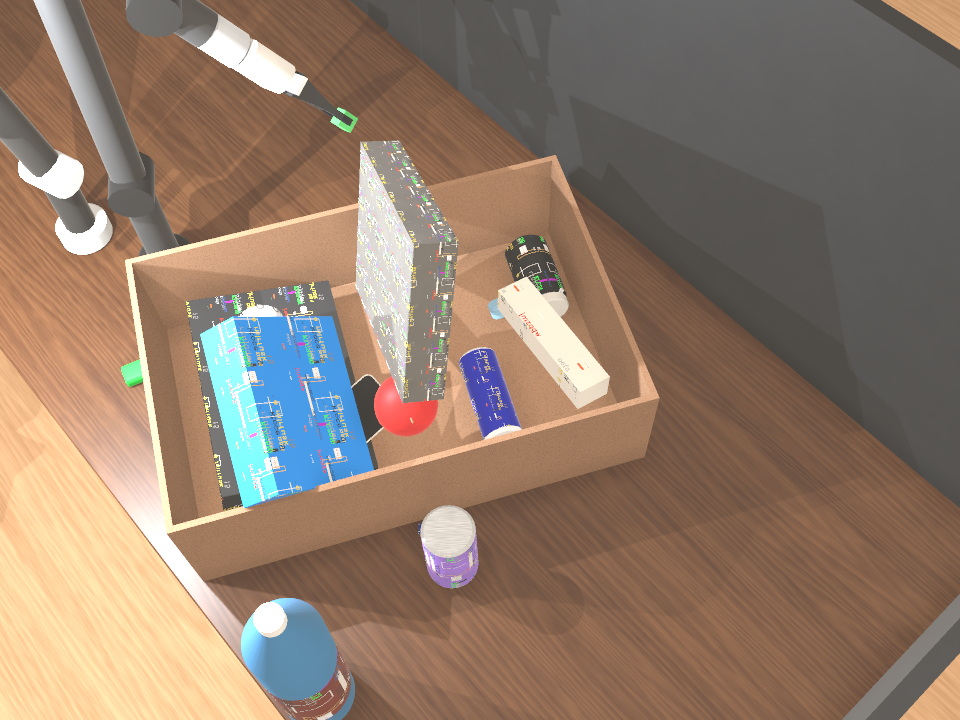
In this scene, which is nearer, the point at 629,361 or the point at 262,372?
the point at 262,372

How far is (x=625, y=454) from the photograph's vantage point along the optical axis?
1.421 m

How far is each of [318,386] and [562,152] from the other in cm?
58.1

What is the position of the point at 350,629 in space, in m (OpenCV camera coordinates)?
(-0.162, 0.336, 1.341)

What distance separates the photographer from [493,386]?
144.5cm

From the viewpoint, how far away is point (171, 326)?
156.2 cm

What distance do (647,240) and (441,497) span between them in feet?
1.709

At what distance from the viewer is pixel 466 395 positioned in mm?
1499

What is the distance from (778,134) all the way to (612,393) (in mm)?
431

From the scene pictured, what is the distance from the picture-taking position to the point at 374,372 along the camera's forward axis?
4.989 feet

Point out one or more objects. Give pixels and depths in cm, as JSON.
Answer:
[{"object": "can", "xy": [450, 546], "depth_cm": 126.4}, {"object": "box", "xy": [285, 404], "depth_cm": 125.9}]

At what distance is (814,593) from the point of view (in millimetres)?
1349

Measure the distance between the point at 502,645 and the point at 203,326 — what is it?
584 millimetres

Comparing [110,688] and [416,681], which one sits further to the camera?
[110,688]

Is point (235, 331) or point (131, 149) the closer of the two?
point (235, 331)

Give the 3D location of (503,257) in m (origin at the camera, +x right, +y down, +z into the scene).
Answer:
(0.035, -0.154, 1.614)

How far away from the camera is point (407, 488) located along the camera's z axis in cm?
131.4

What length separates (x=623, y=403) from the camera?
4.260ft
